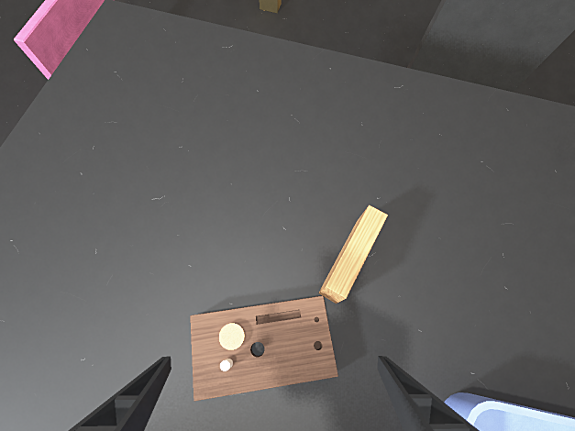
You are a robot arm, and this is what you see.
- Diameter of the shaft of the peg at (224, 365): 1.1 centimetres
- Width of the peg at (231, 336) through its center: 3.0 centimetres
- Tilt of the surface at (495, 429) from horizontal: 0°
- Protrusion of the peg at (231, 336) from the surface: 0.7 centimetres
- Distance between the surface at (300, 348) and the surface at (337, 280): 9.4 centimetres
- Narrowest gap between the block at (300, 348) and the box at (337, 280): 0.5 centimetres
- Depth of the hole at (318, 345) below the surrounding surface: 1.5 centimetres
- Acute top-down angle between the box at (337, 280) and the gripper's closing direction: 59°
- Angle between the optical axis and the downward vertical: 22°
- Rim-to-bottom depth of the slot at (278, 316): 1.1 centimetres
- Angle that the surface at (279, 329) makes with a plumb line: 90°
